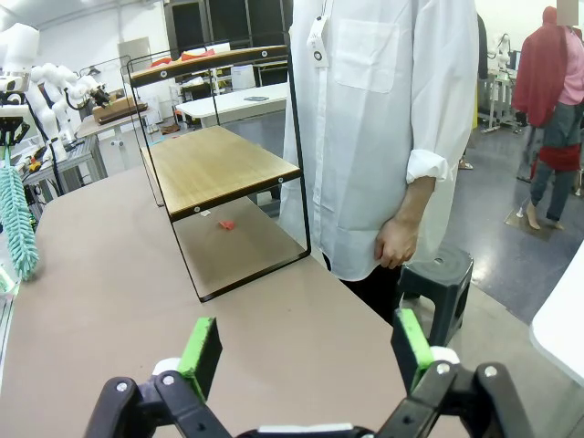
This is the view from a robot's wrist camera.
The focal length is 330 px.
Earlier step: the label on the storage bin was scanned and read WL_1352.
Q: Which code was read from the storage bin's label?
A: WL_1352.
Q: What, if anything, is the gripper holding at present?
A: Nothing.
Q: Depth of the point at x=137, y=275 from the viewer? Use cm. Digits only.
A: 56.7
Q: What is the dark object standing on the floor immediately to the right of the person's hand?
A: It is a dark plastic stool.
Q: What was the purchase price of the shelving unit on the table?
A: The photo does not show its price.
